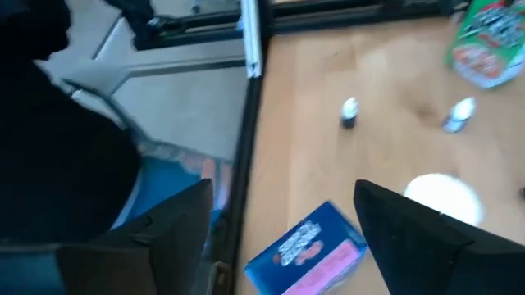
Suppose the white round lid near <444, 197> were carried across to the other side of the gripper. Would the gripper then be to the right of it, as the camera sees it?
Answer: yes
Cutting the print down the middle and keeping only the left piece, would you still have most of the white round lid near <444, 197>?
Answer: no
